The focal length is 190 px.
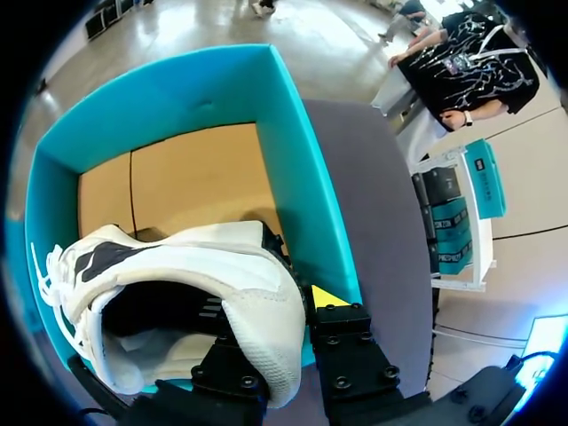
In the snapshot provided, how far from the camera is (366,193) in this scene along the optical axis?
0.315m

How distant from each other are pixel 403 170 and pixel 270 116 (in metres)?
0.319

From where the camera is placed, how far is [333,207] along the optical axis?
0.426 ft

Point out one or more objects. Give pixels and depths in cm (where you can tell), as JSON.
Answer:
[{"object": "shoebox wall", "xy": [223, 89], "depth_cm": 17.5}, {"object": "white shoe", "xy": [178, 284]}]

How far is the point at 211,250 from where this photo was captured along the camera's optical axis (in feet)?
0.287

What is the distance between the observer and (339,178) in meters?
0.301

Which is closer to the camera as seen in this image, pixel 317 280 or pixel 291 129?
pixel 291 129

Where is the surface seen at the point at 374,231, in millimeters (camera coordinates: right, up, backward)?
(139, -23, -310)

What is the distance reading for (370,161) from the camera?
0.329m

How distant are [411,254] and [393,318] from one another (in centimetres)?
13.8

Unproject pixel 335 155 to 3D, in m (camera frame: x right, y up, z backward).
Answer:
(0.067, 0.108, -0.305)

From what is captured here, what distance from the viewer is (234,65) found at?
0.146m

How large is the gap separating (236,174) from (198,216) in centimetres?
7.7

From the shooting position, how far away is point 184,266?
0.236ft

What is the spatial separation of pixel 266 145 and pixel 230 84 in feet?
0.316

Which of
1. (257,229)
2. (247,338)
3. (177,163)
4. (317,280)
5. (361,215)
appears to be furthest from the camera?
(361,215)

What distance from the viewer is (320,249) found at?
0.512 feet

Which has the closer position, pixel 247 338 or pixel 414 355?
pixel 247 338
